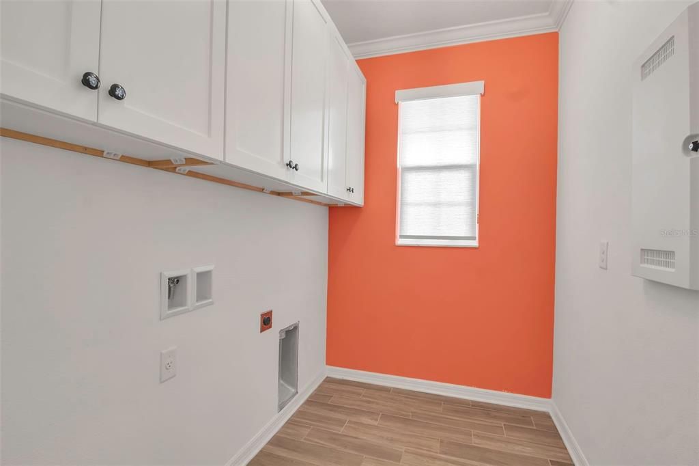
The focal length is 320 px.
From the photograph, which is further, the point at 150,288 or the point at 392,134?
the point at 392,134

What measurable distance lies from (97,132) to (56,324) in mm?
561

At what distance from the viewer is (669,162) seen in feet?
3.21

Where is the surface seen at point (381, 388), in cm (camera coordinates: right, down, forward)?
(27, 127, 265)

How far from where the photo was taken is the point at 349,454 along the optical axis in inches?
73.0

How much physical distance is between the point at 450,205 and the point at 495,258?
54cm

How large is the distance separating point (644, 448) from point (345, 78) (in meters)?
2.42

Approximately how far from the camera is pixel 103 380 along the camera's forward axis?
1053 millimetres

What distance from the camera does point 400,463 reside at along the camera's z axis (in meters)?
1.79

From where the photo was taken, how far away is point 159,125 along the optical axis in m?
0.88

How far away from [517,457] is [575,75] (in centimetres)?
230

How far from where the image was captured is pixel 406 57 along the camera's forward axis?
2707 millimetres

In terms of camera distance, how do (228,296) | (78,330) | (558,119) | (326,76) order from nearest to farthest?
(78,330) → (228,296) → (326,76) → (558,119)

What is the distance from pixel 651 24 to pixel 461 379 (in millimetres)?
2354

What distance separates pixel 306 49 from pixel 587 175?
1.67 metres

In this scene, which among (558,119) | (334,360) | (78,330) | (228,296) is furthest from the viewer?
(334,360)

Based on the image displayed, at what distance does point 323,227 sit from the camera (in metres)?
2.80

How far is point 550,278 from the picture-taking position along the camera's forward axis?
2.37 meters

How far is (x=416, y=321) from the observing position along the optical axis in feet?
8.73

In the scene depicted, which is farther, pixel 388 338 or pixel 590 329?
pixel 388 338

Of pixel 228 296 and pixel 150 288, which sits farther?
pixel 228 296

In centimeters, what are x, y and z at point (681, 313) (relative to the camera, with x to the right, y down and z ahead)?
(102, 25, 99)

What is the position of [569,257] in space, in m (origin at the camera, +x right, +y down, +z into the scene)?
(1.40, 0.15, 2.06)
